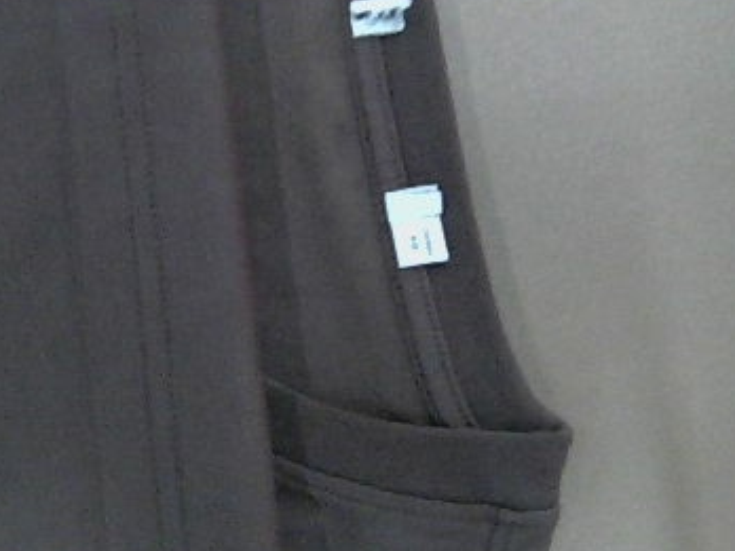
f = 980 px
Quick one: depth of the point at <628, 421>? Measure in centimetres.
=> 24.2 centimetres.
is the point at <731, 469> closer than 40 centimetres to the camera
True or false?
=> True.
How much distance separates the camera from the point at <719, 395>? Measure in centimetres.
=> 24.3 centimetres.
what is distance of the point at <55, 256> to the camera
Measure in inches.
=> 9.5 inches.
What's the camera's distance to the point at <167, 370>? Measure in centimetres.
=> 24.0 centimetres.
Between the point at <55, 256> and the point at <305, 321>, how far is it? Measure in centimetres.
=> 6.6 centimetres.
